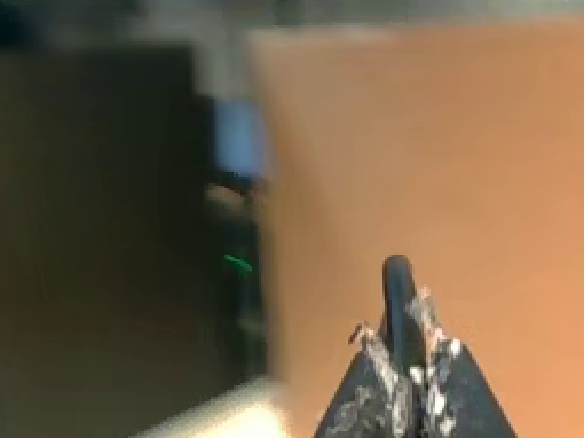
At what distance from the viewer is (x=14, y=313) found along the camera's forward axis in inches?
75.64

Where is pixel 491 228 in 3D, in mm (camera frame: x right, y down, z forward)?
(135, 6, 491)

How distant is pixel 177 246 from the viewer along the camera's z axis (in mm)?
2021

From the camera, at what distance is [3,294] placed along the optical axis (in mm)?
1908

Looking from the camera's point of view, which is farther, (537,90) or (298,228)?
(298,228)

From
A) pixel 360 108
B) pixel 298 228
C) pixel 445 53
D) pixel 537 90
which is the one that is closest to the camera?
pixel 537 90

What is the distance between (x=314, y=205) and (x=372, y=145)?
3.12 inches

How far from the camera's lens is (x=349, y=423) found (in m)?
0.079

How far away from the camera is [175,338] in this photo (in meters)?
2.054

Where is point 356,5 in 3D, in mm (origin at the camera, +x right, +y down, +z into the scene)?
(251, -828, 2823)

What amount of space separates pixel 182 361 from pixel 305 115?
5.199 ft

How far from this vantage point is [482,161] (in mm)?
483

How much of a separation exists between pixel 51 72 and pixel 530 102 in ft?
5.362

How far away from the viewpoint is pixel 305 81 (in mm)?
569

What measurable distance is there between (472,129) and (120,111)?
157.9 cm

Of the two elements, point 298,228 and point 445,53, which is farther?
point 298,228

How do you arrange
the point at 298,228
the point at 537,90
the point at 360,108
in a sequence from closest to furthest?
the point at 537,90, the point at 360,108, the point at 298,228

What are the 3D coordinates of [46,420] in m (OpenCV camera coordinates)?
(-0.586, 0.485, 1.977)

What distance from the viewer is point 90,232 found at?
194.6 cm

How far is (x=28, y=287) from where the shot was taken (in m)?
1.922

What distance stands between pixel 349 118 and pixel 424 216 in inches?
3.67

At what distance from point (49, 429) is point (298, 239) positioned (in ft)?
5.139

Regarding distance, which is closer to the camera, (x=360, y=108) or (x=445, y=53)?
(x=445, y=53)
